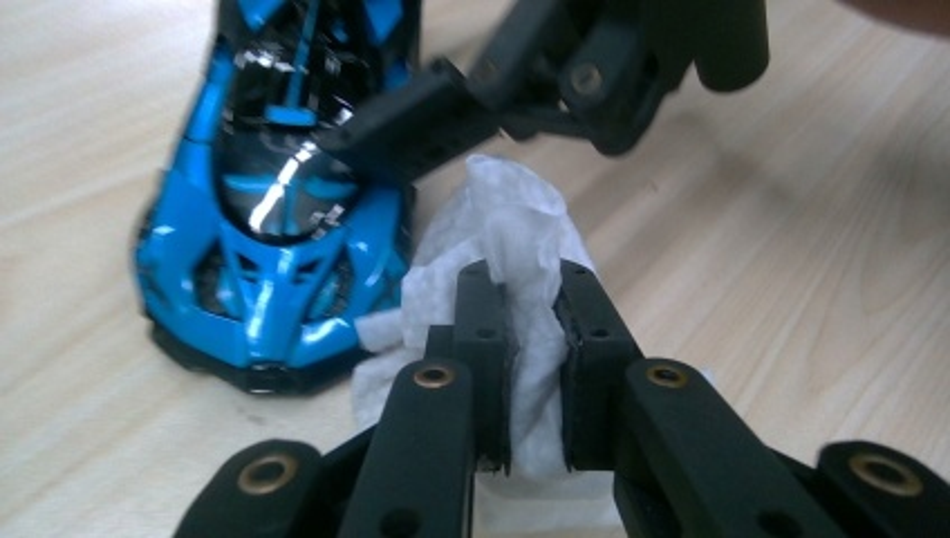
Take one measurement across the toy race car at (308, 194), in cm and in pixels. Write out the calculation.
Real size ≈ 6.3 cm
Opposite edges: (163, 187), (409, 199)
Apparent size = √((409 - 163)² + (199 - 187)²) = 246 px
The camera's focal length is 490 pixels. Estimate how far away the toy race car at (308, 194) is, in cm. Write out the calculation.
Depth = focal length · real size / apparent size = 490 · 6.3 / 246 = 12.5 cm
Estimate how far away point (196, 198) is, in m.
0.124
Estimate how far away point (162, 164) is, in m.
0.156
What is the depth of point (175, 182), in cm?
12.5
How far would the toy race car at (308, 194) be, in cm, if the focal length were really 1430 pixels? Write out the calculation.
Depth = focal length · real size / apparent size = 1430 · 6.3 / 246 = 36.6 cm
